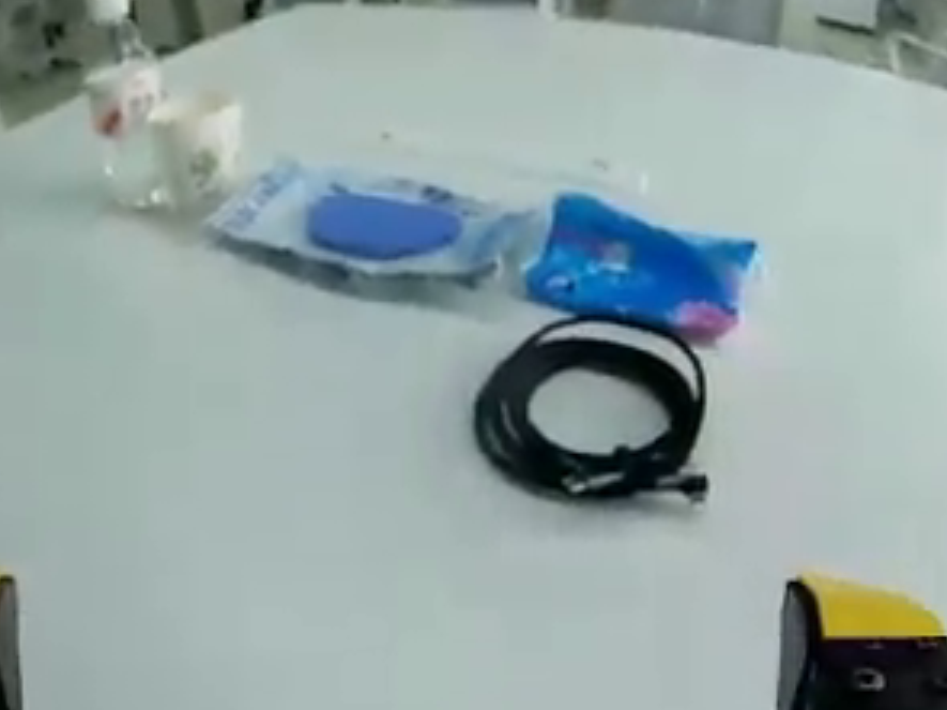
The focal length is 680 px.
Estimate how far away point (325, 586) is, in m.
0.245
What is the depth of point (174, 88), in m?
0.839
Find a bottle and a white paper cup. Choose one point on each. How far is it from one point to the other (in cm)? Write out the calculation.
Bottle: pixel (123, 85), depth ≈ 48.2 cm
White paper cup: pixel (194, 126), depth ≈ 46.9 cm
Offset across the image ≈ 7.5 cm
Depth offset = 48.2 - 46.9 = 1.3 cm
Total distance = √(offset across the image² + depth offset²) = √(7.5² + 1.3²) = 7.6 cm
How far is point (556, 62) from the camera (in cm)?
80.7
